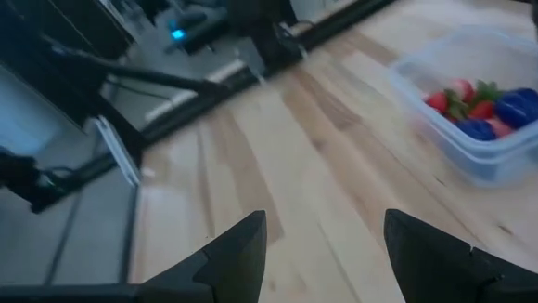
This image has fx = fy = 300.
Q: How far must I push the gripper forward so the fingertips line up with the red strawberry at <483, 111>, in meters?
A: 0.229
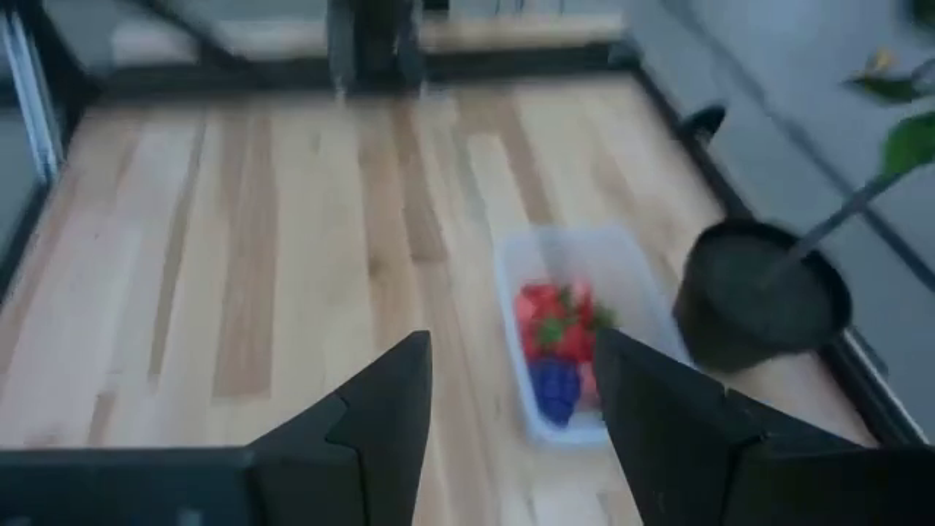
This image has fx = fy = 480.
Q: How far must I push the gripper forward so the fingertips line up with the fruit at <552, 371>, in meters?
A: 0.214
